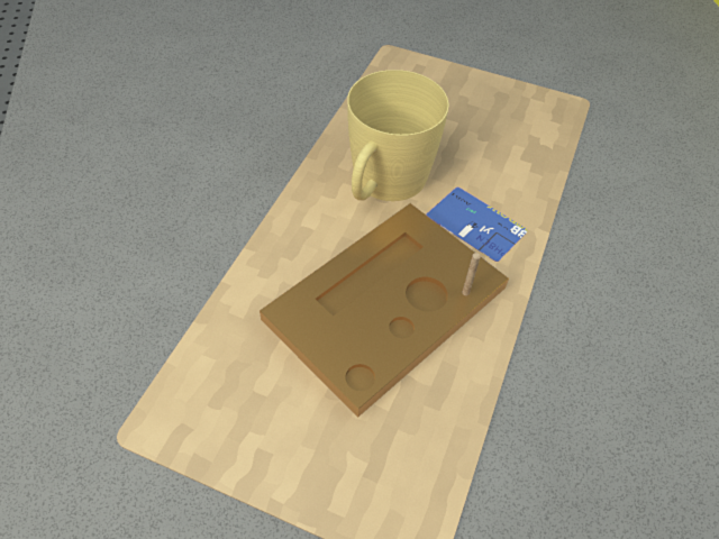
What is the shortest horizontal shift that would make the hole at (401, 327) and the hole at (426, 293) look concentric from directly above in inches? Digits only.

1.6

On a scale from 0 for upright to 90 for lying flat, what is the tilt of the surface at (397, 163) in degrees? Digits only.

5

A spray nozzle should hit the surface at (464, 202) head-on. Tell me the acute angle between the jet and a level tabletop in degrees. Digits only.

90

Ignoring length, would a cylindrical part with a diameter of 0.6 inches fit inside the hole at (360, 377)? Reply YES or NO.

YES

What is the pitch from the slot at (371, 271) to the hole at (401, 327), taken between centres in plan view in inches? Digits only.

2.4

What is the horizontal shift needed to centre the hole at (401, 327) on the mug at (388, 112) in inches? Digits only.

7.6

